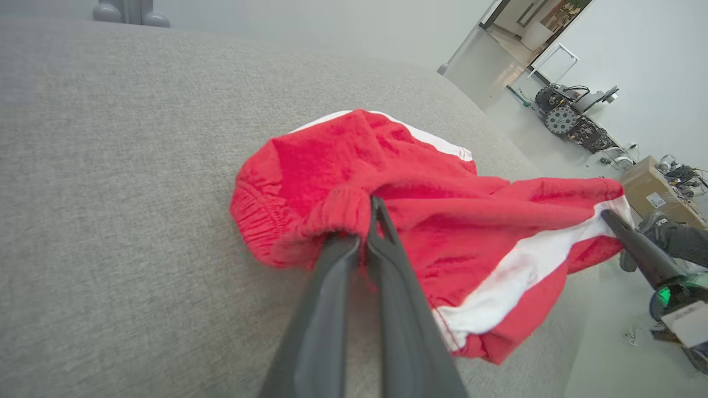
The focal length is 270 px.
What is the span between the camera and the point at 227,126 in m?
0.196

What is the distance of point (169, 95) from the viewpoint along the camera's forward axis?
0.192 metres

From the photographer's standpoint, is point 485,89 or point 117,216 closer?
point 117,216

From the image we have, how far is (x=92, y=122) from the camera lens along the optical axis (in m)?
0.153

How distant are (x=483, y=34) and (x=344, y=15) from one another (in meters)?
3.524

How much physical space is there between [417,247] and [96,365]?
0.498 ft

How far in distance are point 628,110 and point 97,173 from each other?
362.0 cm

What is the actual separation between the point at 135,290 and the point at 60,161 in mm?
83

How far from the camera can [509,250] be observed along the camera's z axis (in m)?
0.191

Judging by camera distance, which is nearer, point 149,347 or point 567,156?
point 149,347

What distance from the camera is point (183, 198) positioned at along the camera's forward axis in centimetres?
15.1

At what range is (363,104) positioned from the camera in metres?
0.304

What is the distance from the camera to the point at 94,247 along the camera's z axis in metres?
0.119

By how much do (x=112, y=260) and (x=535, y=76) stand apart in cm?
393.0

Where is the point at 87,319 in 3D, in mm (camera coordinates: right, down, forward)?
(-110, 54, 105)

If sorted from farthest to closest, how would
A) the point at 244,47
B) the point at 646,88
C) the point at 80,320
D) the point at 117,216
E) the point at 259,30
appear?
1. the point at 646,88
2. the point at 259,30
3. the point at 244,47
4. the point at 117,216
5. the point at 80,320

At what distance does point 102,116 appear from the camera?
159 mm

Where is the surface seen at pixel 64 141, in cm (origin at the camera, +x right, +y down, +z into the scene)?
(-16.0, -2.7, 14.0)

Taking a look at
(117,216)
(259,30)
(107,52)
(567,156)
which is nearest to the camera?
(117,216)

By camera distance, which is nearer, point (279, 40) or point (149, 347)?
point (149, 347)

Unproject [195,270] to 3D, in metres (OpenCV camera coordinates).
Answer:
(-0.080, 0.040, 0.134)

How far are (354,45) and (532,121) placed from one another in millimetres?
1895

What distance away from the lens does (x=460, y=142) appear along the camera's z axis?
1.208 ft
